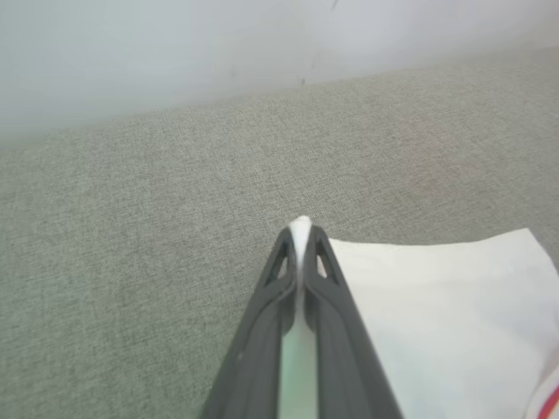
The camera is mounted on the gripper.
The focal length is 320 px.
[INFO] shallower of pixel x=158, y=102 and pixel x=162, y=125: pixel x=162, y=125
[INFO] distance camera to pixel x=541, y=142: 238 millimeters
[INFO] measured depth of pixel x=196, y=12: 321 millimeters
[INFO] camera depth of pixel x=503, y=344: 126 millimeters
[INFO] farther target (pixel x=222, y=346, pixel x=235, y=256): pixel x=235, y=256
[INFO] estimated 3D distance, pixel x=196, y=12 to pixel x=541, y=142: 327 millimeters
